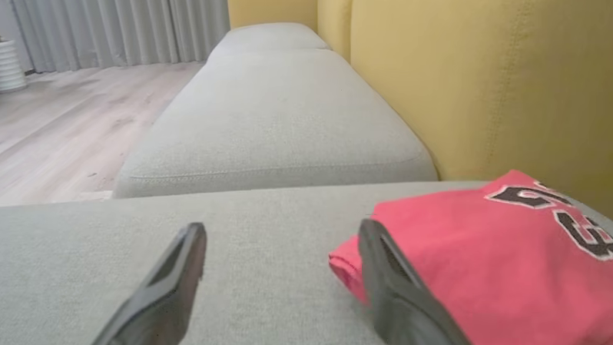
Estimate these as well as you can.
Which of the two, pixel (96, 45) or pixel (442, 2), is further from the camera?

pixel (96, 45)

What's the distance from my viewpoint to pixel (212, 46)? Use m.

roughly 3.6m

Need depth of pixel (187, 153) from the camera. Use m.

roughly 0.6m

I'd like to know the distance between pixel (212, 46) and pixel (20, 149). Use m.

roughly 2.2m

